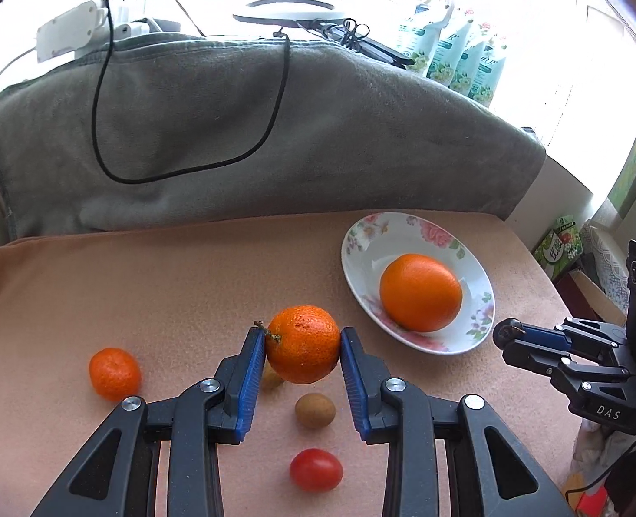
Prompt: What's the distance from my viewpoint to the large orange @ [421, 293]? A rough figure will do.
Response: Approximately 20cm.

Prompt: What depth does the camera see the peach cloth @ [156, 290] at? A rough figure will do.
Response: Approximately 21cm.

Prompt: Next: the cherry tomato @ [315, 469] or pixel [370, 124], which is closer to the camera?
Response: The cherry tomato @ [315, 469].

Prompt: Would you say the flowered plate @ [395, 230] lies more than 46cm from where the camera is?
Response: No.

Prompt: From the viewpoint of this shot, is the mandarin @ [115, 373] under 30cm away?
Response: Yes.

